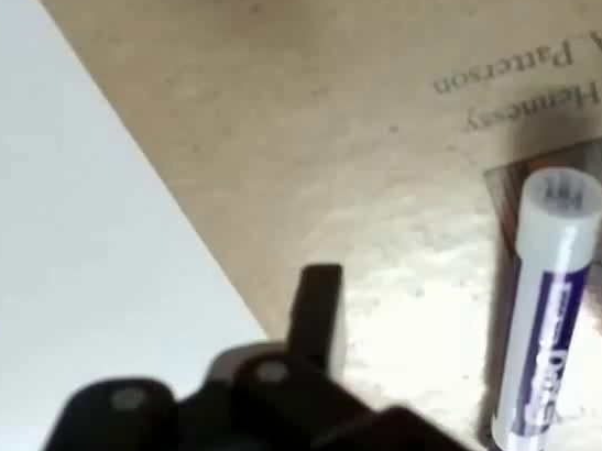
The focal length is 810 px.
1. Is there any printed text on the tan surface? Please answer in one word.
Yes
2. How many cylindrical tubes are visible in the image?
One tube
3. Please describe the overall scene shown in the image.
A glossy tan cover bearing printed names, which appear upside down, fills much of the view, with a plain white surface to the left. A whitish cylindrical tube with a purple label lies on the right, partly over a picture on the cover. Dark gripper parts are visible along the bottom edge.
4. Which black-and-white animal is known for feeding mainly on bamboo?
The giant panda
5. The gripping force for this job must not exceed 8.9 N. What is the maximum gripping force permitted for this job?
8.9 N
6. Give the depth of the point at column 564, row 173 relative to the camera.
~17.6 cm.
